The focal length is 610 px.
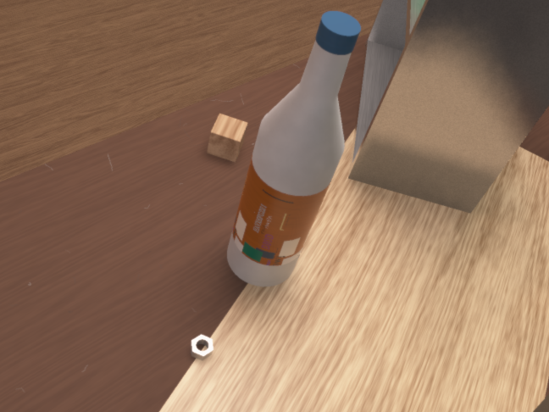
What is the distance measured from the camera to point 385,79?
905 mm

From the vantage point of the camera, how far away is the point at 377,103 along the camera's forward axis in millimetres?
864

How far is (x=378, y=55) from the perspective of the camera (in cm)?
94.1

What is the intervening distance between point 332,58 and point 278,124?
3.07 inches

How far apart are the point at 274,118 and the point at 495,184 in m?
0.45

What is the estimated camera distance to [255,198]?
553 mm

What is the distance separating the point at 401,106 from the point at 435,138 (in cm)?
6.1

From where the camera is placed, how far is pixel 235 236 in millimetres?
617

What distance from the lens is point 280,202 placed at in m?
0.54

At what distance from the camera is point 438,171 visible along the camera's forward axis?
0.73 m

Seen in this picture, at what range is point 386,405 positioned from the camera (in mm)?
583

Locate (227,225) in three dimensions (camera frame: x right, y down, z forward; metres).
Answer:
(-0.052, 0.022, 0.683)

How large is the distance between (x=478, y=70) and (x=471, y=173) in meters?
0.15

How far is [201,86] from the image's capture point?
1.76 meters

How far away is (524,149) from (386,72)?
0.783 ft

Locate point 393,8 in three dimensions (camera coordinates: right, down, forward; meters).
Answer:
(0.181, -0.300, 0.914)

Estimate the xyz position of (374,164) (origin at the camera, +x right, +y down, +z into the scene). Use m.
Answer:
(0.124, -0.052, 0.745)

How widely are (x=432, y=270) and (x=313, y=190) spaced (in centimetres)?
24.9
